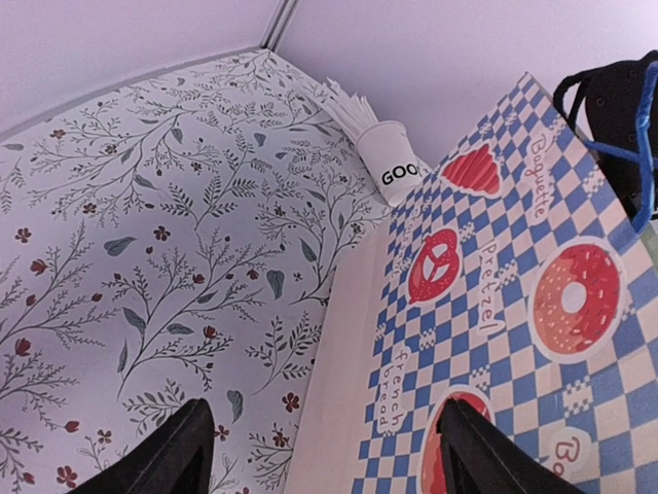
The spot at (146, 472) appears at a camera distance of 5.5 cm.
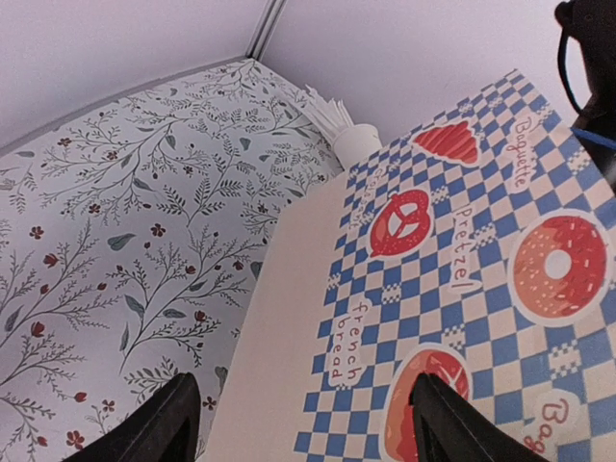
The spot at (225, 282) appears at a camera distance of 34.5 cm.
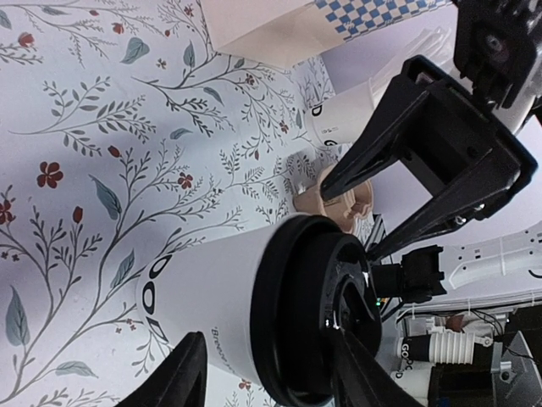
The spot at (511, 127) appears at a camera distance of 13.0 cm.
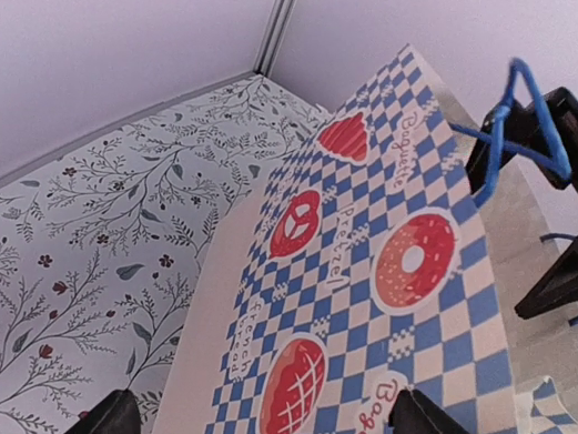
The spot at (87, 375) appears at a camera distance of 30.1 cm.
